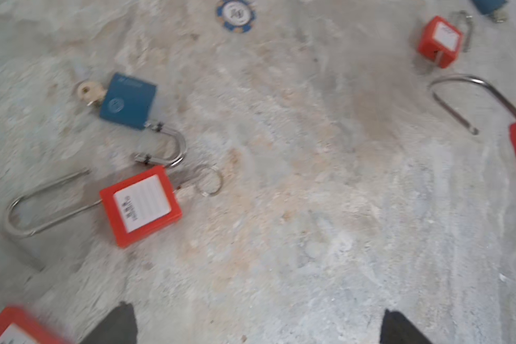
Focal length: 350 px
In a horizontally flipped copy of this photo, which side would the small red padlock near <440, 40> be on compared with the labelled red padlock near <139, 206>, left or right? Answer in JSON.
Answer:
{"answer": "left"}
In standard pixel coordinates, does the brass key near <86, 91> have a larger x-coordinate than the small red padlock near <440, 40>? Answer in JSON.
Answer:
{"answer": "no"}
If the labelled red padlock near <139, 206> were perfectly sharp in this shot, would any blur on the small red padlock near <440, 40> come from it being behind the focus or in front of the focus? Answer in JSON.
Answer:
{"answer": "behind the focus"}
If one person said the brass key near <86, 91> is left of the poker chip near <233, 15> and another said the poker chip near <233, 15> is left of the brass key near <86, 91>, which claim would be right, the second claim or the first claim? Answer in JSON.
Answer:
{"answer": "the first claim"}
Treating the picture as a map oriented with south at the top, which is further south: the poker chip near <233, 15> or the labelled red padlock near <139, 206>? Answer in JSON.
Answer:
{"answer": "the poker chip"}
Compared with the poker chip near <233, 15>, does the labelled red padlock near <139, 206> have more room between it and the photo's top edge? Answer in JSON.
Answer:
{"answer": "yes"}
